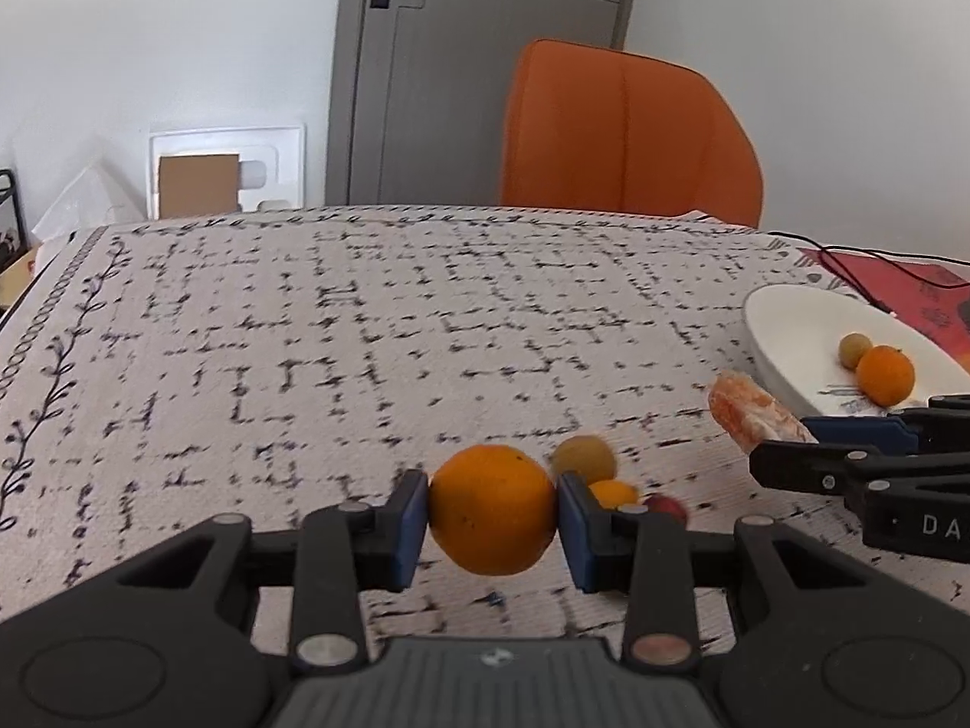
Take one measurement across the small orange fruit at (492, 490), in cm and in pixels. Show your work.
Real size ≈ 3.5 cm
Opposite edges: (492, 445), (492, 575)
Size in the image = 575 − 445 = 130 px
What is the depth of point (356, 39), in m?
1.373
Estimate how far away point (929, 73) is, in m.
0.703
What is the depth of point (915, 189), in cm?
78.9
